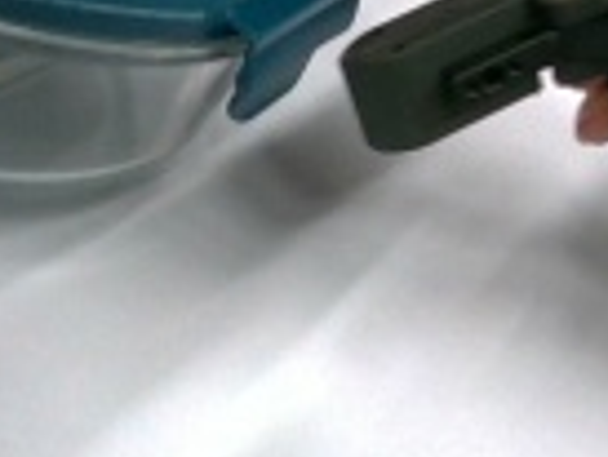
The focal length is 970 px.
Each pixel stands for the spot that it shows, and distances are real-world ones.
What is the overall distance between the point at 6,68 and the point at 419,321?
13.4 centimetres

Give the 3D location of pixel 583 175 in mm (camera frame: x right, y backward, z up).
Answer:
(104, -357, 20)

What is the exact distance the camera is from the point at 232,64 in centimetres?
21.3

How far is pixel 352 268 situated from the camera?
0.897 feet

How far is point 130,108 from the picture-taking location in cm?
20.8

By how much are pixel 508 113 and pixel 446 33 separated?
0.172 metres

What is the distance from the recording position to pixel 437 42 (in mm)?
199

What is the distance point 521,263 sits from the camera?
305 millimetres

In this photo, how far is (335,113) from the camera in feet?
1.050

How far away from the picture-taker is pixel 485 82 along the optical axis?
205mm

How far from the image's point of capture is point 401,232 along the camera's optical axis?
292 mm

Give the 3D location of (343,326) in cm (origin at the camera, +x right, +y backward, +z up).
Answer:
(1.1, -25.6, -2.5)

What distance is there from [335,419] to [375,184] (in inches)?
3.62

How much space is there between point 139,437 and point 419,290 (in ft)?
0.327

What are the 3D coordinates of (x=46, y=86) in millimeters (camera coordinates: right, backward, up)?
(-52, -195, 29)

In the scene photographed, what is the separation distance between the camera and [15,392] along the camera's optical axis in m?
0.206

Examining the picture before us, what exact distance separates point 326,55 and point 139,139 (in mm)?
140
